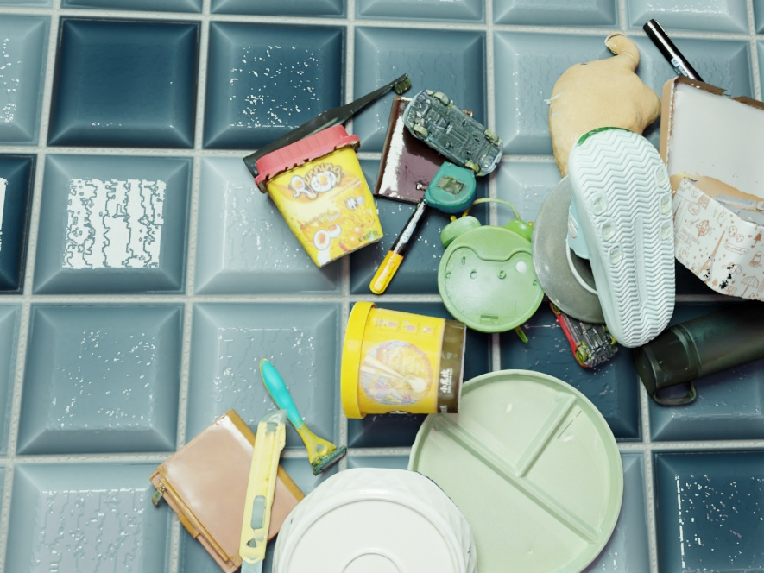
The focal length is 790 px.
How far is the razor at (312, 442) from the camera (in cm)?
83.2
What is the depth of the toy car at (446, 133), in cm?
89.3
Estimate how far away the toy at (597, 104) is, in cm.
91.6
